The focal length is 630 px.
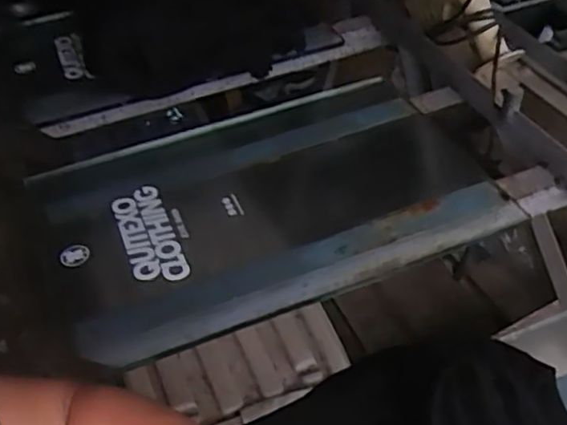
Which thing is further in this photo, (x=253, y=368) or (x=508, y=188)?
(x=253, y=368)

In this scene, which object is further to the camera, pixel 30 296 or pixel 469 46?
pixel 30 296

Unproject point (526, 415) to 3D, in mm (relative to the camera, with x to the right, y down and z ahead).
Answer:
(230, 192, 577)

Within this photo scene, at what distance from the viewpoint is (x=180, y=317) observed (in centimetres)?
77.9

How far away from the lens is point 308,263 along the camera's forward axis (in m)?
0.830

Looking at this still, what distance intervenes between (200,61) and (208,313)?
21.95 inches

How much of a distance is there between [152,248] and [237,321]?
0.176 m

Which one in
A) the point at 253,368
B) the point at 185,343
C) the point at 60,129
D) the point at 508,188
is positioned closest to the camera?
the point at 185,343

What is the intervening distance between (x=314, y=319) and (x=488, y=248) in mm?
994

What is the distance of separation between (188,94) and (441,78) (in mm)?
514

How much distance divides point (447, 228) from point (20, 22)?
3.476 ft

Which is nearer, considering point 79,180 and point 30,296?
point 79,180

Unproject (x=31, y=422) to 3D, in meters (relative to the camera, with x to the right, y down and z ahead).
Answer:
(-0.149, 0.124, 0.366)

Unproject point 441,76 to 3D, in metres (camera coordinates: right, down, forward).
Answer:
(0.323, -0.274, 1.321)

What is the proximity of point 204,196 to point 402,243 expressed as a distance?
77.0 centimetres

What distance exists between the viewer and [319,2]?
1625 millimetres

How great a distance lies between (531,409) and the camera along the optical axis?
0.584 meters

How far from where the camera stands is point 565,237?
221.1 cm

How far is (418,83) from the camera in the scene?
140.7 centimetres

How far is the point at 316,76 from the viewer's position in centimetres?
169.6

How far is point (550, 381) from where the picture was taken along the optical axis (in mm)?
618

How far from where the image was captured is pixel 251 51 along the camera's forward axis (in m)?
1.189

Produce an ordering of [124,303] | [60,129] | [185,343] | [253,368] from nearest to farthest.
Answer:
[185,343] < [124,303] < [60,129] < [253,368]
